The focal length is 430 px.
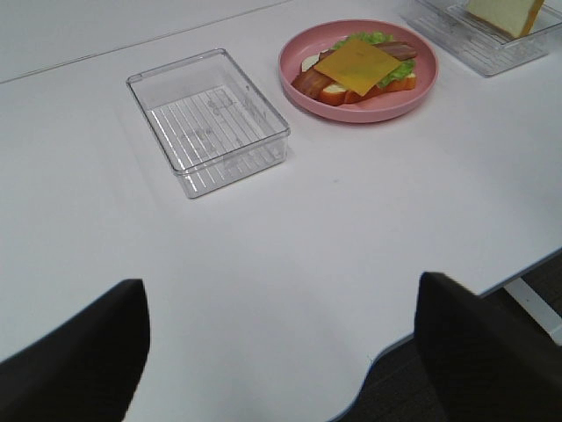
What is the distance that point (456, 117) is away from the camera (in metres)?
0.542

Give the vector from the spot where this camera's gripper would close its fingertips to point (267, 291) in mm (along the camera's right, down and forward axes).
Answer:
(-11, 59, 273)

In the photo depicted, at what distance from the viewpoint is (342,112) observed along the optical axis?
520mm

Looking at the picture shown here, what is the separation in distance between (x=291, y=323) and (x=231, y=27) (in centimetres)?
51.0

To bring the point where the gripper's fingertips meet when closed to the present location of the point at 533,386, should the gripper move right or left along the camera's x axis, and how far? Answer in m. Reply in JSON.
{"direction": "right", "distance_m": 0.041}

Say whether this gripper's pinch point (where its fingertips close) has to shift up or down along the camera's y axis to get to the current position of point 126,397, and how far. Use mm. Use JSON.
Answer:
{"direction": "down", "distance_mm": 18}

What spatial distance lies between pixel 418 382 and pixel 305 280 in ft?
2.639

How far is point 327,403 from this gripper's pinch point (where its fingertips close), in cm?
24.9

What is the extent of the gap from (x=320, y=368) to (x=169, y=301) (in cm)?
14.5

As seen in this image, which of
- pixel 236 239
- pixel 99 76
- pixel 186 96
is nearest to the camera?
pixel 236 239

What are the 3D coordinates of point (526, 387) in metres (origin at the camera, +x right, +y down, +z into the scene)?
(0.041, 0.032, 0.072)

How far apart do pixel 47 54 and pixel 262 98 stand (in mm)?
388

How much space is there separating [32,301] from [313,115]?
0.367 meters

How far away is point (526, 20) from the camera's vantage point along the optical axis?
61.5 cm

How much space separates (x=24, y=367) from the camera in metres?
0.076

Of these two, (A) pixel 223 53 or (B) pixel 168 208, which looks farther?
(A) pixel 223 53

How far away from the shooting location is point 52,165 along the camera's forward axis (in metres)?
0.510

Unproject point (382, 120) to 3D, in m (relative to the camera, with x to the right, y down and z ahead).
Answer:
(0.125, -0.087, 0.529)

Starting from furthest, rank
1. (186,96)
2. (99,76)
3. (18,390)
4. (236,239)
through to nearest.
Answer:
(99,76)
(186,96)
(236,239)
(18,390)

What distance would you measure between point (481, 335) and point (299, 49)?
1.923 feet

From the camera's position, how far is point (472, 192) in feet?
1.511

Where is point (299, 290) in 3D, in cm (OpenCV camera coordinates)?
(1.9, 9.0, 39.3)

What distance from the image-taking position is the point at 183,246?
43.0cm

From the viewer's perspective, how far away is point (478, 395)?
0.089 metres

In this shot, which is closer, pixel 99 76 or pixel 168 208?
pixel 168 208

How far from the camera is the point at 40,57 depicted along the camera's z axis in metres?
0.665

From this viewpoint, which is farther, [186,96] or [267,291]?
[186,96]
